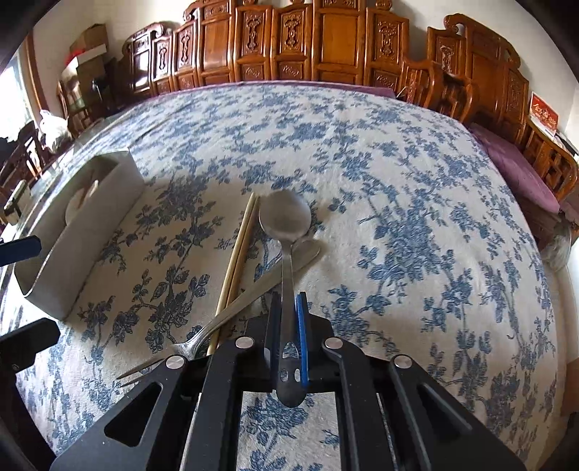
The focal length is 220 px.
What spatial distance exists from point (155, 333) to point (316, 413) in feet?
0.391

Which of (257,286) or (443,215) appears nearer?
(257,286)

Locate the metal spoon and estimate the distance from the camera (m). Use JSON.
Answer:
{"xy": [285, 221], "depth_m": 0.177}

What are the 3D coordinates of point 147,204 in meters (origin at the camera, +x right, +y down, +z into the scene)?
(-0.158, -0.045, 0.212)

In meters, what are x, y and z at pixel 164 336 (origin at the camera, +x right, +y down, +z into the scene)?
(-0.086, 0.064, 0.129)

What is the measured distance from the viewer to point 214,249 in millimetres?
172

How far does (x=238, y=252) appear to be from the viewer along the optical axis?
0.165 meters

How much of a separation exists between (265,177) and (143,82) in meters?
1.769

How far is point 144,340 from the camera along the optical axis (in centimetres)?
12.6

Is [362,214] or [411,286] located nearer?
[411,286]

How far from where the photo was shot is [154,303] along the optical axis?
14.4 cm

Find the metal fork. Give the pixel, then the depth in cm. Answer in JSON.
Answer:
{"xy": [229, 313], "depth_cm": 13.8}

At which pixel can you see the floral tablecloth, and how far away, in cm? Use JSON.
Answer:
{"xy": [416, 217], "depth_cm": 18.4}

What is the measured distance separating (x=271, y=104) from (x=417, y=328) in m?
0.428

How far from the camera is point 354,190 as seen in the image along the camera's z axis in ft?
0.678

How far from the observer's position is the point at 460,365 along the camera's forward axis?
4.09 inches

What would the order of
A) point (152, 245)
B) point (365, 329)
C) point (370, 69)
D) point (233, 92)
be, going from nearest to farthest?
1. point (365, 329)
2. point (152, 245)
3. point (233, 92)
4. point (370, 69)

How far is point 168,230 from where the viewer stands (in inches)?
7.34

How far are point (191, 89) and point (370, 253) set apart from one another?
56.18 inches

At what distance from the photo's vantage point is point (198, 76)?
99.9 cm
